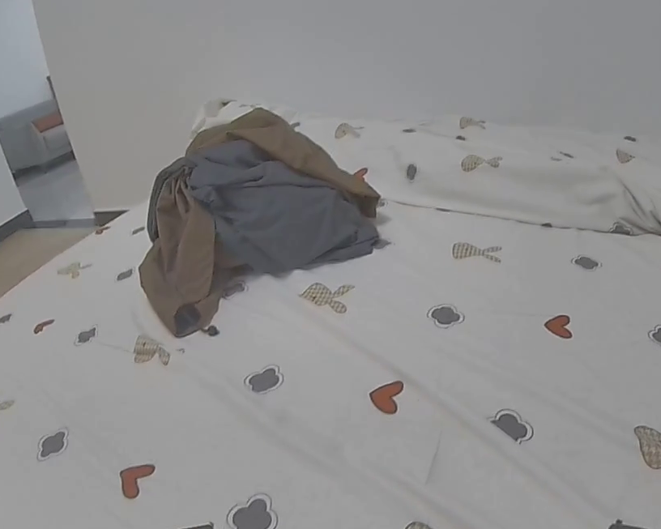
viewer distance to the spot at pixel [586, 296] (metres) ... 0.507
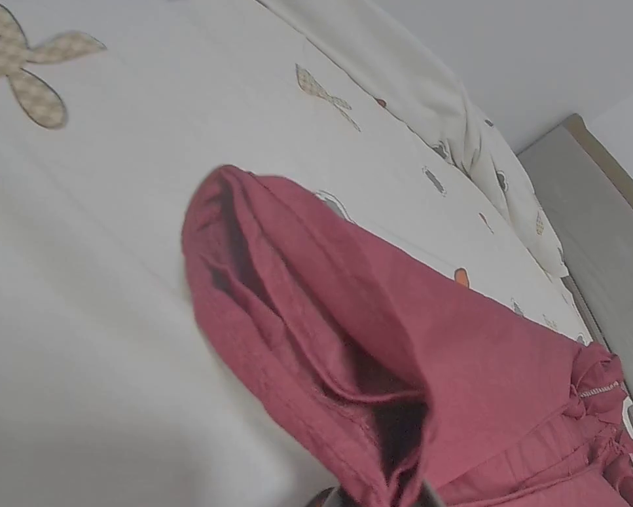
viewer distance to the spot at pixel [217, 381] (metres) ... 0.093
